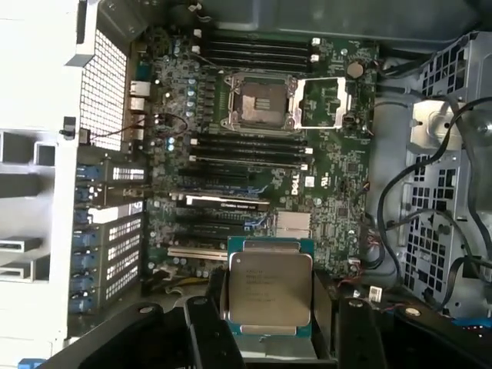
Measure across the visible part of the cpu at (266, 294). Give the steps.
Real span ≈ 5.1 cm
Edge pixels: (265, 335), (268, 238)
Apparent span = √((268 − 265)² + (335 − 238)²) = 97 px
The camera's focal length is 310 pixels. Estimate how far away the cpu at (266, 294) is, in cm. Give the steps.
Depth = focal length × real span / apparent span = 310 × 5.1 / 97 = 16.3 cm
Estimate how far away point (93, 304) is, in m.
0.286
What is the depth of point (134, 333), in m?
0.091
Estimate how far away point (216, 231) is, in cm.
39.5
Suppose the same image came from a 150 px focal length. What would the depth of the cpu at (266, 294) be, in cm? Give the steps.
Depth = focal length × real span / apparent span = 150 × 5.1 / 97 = 7.9 cm
